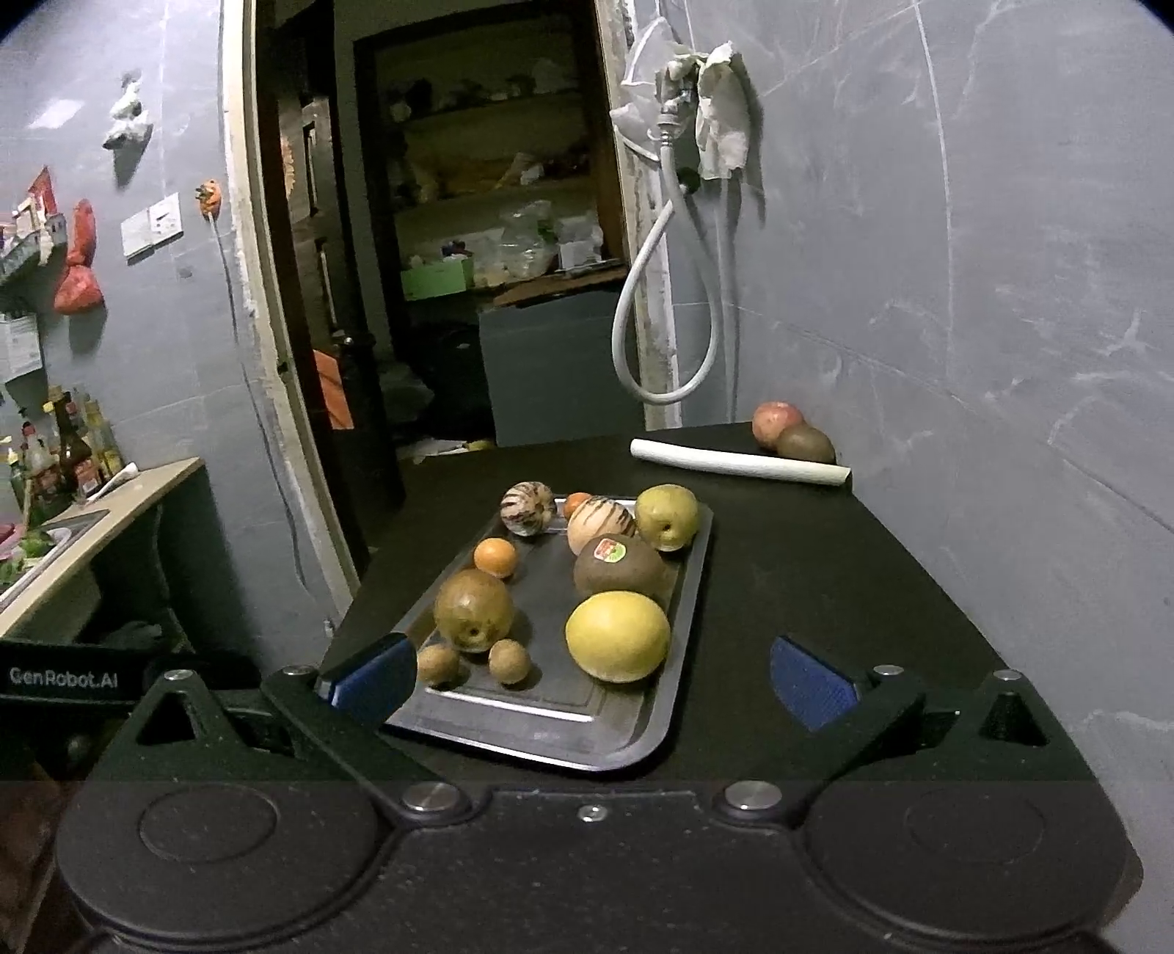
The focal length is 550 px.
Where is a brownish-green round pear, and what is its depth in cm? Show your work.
Location: (474, 609)
Opposite edges: (440, 635), (507, 588)
Span in pixels = sqrt((507 - 440)^2 + (635 - 588)^2) = 82 px
Physical span ≈ 5.7 cm
Depth = focal length * physical span / span in pixels = 550 * 5.7 / 82 = 38.2 cm
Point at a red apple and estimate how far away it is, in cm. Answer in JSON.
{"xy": [778, 423], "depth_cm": 61.2}
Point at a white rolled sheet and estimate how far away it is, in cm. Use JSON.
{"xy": [738, 462], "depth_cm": 57.5}
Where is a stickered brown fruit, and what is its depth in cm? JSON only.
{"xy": [618, 570], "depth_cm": 38.8}
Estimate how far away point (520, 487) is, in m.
0.502
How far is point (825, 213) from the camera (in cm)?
47.3
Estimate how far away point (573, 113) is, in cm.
181.1
